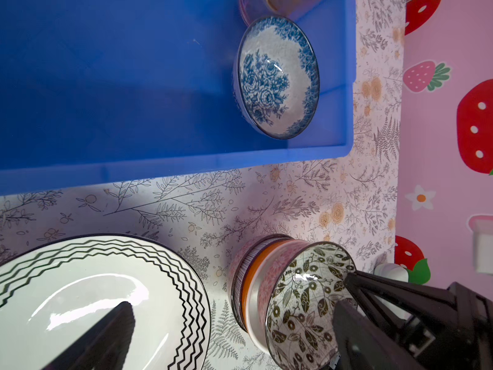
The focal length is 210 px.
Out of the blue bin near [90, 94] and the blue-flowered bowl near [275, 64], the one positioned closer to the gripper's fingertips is the blue bin.
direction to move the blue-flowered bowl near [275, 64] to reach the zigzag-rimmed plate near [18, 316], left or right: left
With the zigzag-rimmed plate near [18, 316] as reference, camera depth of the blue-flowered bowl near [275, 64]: farther.
